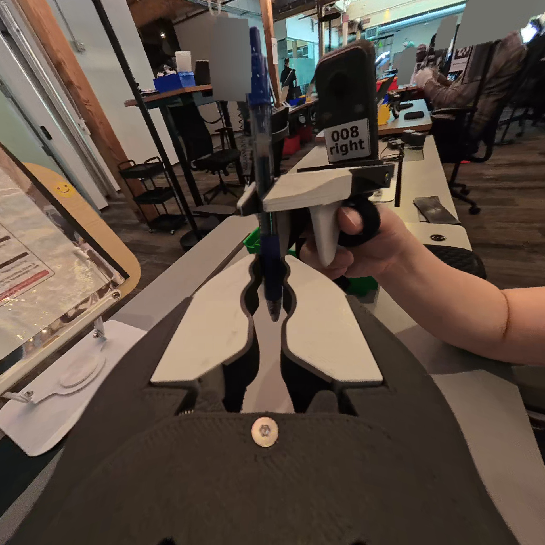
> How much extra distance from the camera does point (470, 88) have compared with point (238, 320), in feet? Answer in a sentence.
Point (470, 88) is more remote from the camera than point (238, 320) by 4.1 ft.
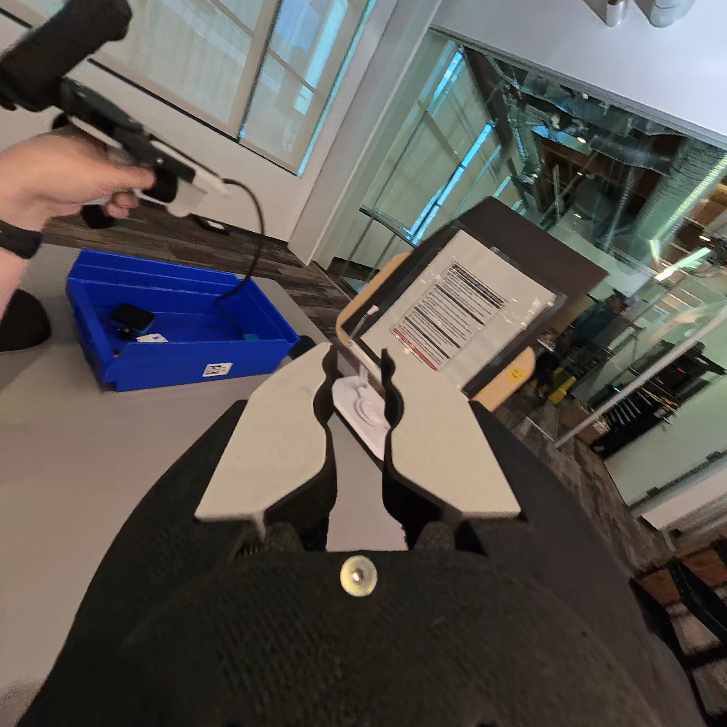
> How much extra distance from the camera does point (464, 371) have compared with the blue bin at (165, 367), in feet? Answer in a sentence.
Point (464, 371) is more remote from the camera than the blue bin at (165, 367) by 0.3 ft.
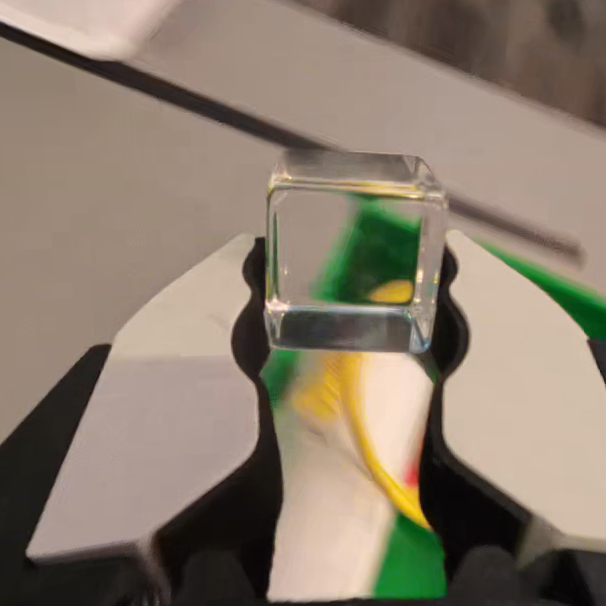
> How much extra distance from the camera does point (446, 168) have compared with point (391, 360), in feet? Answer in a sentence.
Point (446, 168) is more remote from the camera than point (391, 360) by 0.7 ft.
